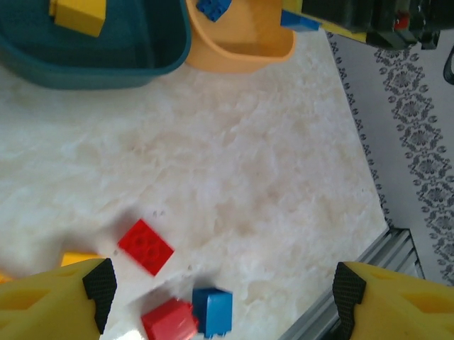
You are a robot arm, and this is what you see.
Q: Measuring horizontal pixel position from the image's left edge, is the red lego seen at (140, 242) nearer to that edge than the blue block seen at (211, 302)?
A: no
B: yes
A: B
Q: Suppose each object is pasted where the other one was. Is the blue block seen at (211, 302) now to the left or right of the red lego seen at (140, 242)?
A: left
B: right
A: A
